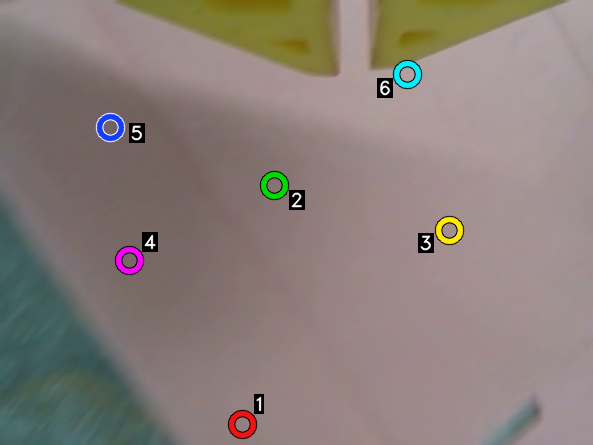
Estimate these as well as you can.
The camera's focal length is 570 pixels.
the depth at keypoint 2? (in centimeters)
Approximately 13.5 centimetres
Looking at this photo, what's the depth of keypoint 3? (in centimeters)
Approximately 14.1 centimetres
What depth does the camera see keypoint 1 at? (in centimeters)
Approximately 13.0 centimetres
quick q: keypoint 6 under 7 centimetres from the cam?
No
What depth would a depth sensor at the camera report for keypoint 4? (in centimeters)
Approximately 12.9 centimetres
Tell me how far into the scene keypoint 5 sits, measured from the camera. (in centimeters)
Approximately 13.1 centimetres
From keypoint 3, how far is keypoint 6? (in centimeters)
Approximately 4.1 centimetres
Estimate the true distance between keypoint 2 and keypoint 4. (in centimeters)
Approximately 3.6 centimetres
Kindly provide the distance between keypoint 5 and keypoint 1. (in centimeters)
Approximately 7.3 centimetres
